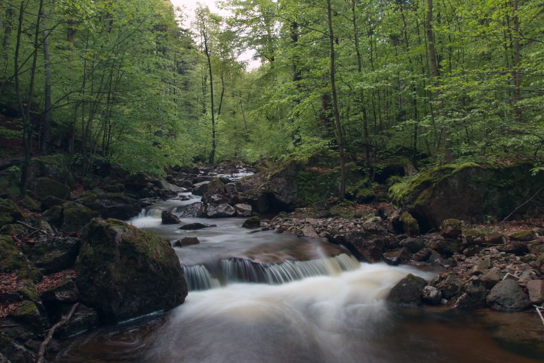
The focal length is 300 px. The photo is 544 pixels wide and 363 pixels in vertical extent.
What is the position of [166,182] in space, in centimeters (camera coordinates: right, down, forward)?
(-681, 7, 1959)

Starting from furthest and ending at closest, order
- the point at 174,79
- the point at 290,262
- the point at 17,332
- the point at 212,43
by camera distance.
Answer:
the point at 212,43, the point at 174,79, the point at 290,262, the point at 17,332

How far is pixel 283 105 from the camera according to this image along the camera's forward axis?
15.4 meters

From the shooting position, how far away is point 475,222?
8.95m

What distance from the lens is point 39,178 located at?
1108 centimetres

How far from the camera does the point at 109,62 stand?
12672mm

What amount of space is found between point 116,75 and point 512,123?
1483 cm

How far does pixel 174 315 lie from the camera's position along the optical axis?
577 centimetres

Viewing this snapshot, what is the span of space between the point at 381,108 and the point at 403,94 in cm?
171

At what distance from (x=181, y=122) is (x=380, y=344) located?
14563 mm

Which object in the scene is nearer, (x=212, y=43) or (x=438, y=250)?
(x=438, y=250)

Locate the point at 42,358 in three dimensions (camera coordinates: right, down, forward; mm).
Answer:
(-2992, 2314, 3953)

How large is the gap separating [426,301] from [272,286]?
3.30 metres

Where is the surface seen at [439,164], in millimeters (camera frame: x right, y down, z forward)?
(6435, -667, 11617)

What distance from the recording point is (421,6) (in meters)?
12.1

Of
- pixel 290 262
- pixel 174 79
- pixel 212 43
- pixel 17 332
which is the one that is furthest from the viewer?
pixel 212 43

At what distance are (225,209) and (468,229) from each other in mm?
9352

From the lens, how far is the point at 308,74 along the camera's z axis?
12664 millimetres

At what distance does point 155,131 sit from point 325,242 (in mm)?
12420

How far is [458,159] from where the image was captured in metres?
10.3

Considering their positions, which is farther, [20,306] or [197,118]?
[197,118]

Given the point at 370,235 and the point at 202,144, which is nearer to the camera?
the point at 370,235

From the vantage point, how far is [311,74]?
1238cm
